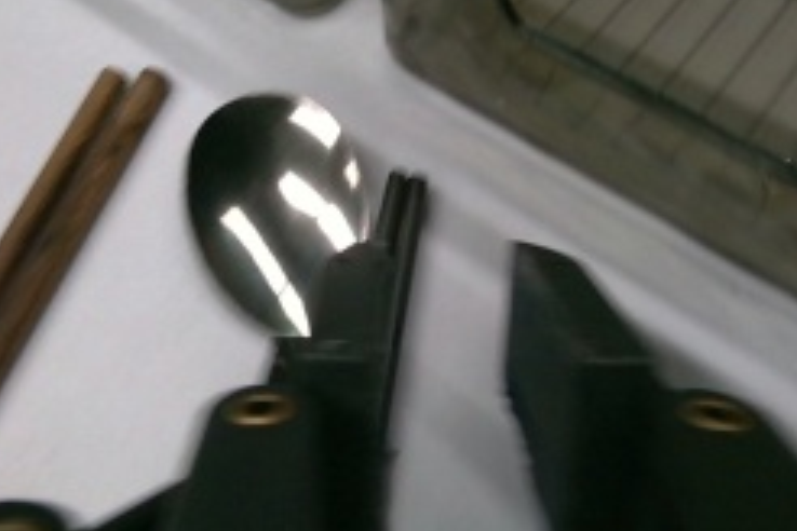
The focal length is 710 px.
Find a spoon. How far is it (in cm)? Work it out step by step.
Pixel: (277, 202)
Edges: (189, 215), (367, 215)
Apparent span = 367 − 189 = 178 px
Real span ≈ 3.7 cm
Distance = focal length × real span ÷ apparent span = 710 × 3.7 ÷ 178 = 14.8 cm
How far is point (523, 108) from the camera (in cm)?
14.6
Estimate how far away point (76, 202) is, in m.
0.154
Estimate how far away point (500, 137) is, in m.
0.158
